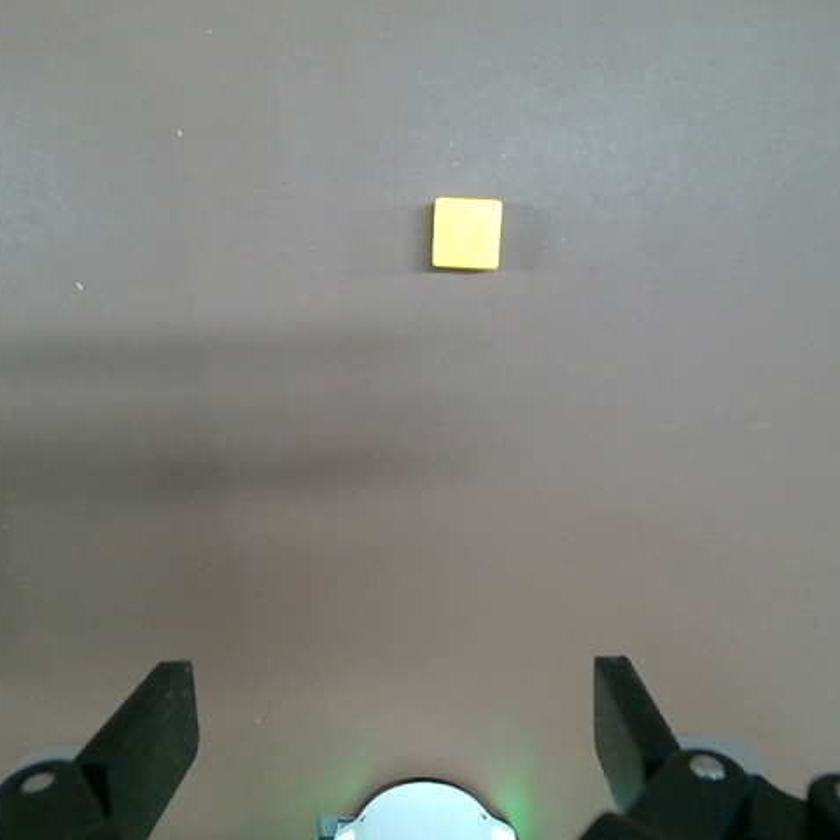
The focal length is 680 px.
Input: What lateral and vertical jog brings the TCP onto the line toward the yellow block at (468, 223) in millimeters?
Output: right 35; up 166
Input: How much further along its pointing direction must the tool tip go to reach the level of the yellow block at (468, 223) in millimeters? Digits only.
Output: 351
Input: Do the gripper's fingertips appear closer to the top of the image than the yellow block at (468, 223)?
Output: no
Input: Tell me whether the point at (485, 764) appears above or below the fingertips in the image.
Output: below
